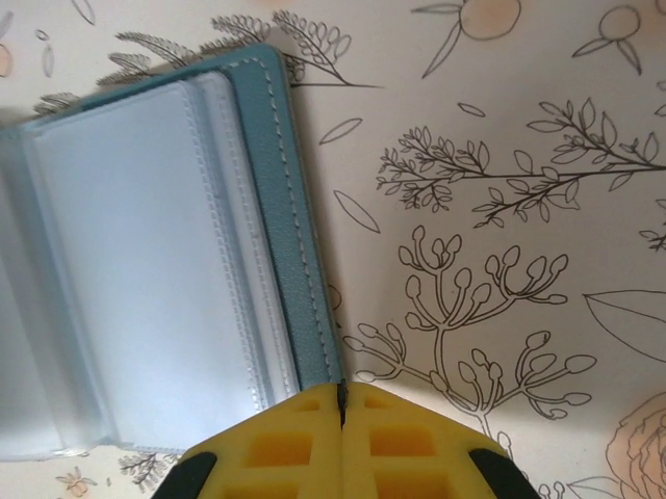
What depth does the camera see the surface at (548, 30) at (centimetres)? Depth: 7.6 cm.
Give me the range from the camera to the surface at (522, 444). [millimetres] Roughly 95 mm from the viewpoint.
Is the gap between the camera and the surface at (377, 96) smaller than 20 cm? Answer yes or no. yes
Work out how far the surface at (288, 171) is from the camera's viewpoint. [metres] Estimated at 0.093 m.
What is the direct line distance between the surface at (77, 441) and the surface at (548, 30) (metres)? Straight line: 0.165 m.
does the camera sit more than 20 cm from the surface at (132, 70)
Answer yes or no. no
